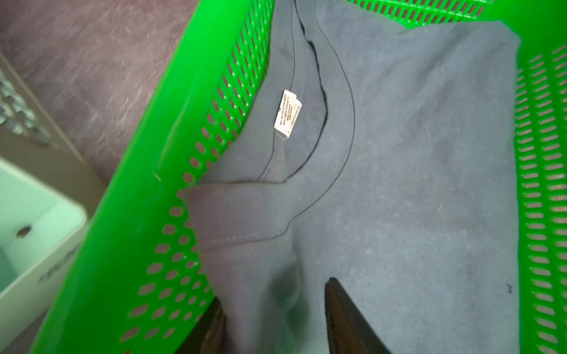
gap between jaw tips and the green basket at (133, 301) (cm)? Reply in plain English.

Approximately 6.2 centimetres.

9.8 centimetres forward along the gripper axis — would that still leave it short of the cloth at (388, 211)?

no

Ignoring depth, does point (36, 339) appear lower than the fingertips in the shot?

Yes.

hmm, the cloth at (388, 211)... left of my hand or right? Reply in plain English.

Hmm, right.

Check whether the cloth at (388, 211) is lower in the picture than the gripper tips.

No.

